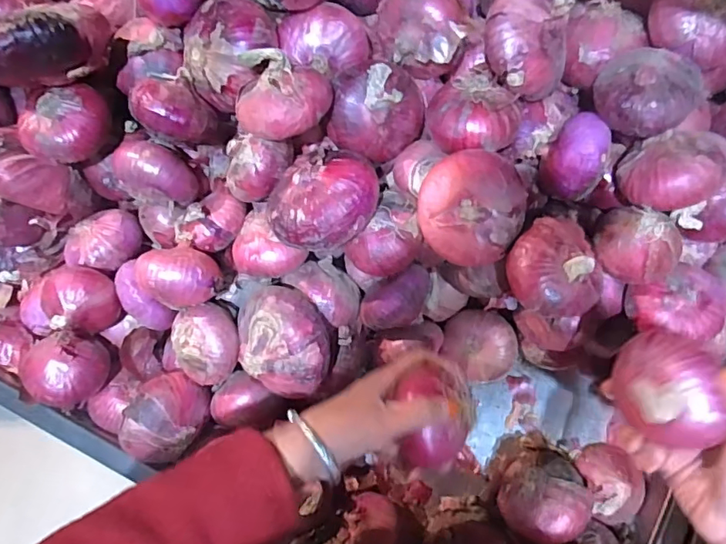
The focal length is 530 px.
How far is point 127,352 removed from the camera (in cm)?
51.1

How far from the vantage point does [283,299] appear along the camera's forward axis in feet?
1.470

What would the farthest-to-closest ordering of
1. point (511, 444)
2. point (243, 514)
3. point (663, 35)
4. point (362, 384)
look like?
1. point (511, 444)
2. point (663, 35)
3. point (362, 384)
4. point (243, 514)

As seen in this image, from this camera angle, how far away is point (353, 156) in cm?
44.0

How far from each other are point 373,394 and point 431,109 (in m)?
0.266

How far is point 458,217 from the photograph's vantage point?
425mm

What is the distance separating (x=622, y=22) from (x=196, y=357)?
0.470 metres

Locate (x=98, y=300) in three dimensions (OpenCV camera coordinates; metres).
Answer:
(-0.241, 0.026, 0.477)

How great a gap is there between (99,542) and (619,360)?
37.6cm

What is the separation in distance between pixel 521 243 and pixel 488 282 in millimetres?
53

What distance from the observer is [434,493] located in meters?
0.545

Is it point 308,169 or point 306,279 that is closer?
point 308,169

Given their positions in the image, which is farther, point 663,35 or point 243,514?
point 663,35

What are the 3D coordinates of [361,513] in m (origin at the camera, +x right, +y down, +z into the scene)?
(-0.001, 0.228, 0.497)

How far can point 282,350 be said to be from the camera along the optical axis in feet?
1.439

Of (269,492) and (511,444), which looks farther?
(511,444)

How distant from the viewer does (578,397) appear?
0.555 metres

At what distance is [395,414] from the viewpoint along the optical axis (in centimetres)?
37.3

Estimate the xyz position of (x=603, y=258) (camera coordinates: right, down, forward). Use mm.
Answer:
(201, -11, 441)

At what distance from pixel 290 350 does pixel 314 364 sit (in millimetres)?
25

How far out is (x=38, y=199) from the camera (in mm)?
500

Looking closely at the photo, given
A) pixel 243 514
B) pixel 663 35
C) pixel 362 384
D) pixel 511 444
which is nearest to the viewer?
pixel 243 514

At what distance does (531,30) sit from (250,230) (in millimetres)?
291
